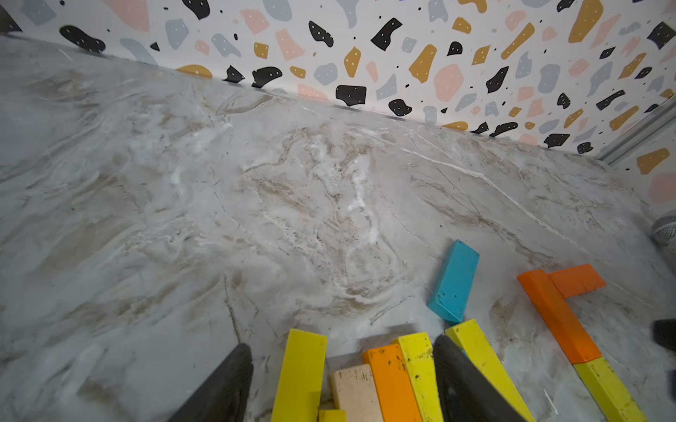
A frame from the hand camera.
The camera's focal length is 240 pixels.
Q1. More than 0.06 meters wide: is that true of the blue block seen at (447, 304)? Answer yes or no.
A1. no

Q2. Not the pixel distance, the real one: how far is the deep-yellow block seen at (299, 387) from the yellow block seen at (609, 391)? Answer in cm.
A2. 28.5 centimeters

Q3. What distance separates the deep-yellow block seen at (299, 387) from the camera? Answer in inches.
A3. 6.4 inches

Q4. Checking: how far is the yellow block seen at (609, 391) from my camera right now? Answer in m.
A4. 0.217 meters

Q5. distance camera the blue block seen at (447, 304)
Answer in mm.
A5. 226 millimeters

